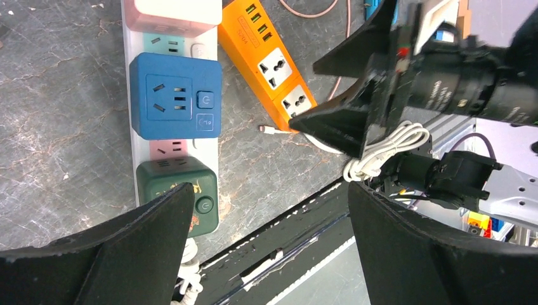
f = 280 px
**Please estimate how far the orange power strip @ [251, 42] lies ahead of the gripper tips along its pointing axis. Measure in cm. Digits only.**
18.4

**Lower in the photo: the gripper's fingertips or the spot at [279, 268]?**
The spot at [279, 268].

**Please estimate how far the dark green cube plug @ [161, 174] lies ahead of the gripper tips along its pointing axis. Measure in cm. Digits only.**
3.8

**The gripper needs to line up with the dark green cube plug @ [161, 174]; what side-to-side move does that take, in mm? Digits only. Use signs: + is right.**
-82

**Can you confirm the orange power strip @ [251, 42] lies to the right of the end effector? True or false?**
False.

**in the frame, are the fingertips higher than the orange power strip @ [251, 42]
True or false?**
False.

